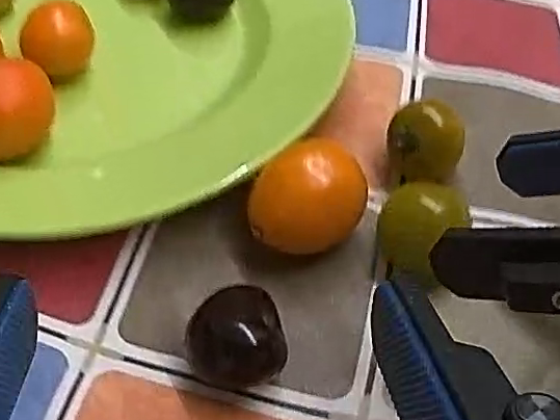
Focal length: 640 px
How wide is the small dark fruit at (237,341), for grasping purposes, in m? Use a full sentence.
The real width of the small dark fruit at (237,341) is roughly 0.025 metres.
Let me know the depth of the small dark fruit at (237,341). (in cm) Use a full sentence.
The z-distance from the camera to the small dark fruit at (237,341) is 15.1 centimetres.
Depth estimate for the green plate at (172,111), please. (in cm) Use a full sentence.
The range from the camera to the green plate at (172,111) is 23.7 centimetres.
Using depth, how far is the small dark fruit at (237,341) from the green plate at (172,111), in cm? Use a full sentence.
Between the small dark fruit at (237,341) and the green plate at (172,111), the distance is 10.6 centimetres.
